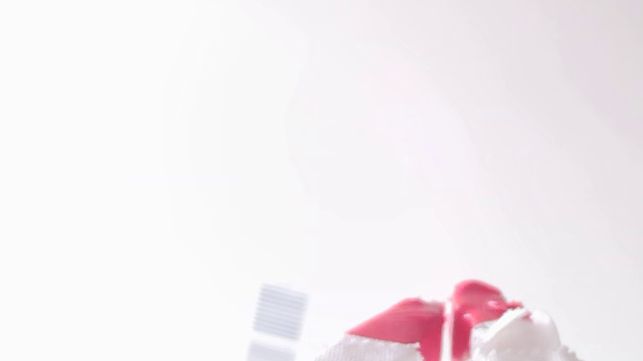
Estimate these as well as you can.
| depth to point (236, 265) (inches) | 11.0 |
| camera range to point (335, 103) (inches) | 10.8 |
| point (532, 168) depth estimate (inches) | 10.6 |
